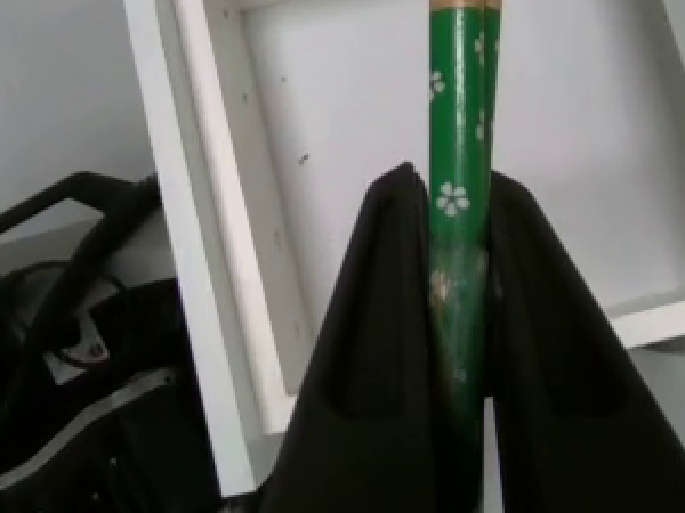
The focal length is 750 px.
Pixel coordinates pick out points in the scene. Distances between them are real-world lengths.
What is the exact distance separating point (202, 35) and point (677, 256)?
355mm

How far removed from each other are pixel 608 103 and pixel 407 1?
169 millimetres

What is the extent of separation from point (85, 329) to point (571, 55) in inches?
20.76

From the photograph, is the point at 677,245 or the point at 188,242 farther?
the point at 677,245

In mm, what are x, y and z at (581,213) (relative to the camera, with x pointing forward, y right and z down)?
(532, 175, -31)

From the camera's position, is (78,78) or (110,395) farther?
(78,78)

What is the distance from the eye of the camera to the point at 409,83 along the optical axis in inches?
21.80

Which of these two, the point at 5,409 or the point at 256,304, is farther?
the point at 5,409

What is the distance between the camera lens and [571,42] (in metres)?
0.537

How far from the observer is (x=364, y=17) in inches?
22.09

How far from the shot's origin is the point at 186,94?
16.49 inches

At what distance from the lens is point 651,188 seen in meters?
0.524

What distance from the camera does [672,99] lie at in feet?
1.718

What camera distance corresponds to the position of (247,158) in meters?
0.467

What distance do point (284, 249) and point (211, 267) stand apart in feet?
0.426

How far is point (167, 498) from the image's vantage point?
0.724 m

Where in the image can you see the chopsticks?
(464, 30)

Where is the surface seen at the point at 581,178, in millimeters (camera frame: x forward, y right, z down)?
(533, 175, -56)
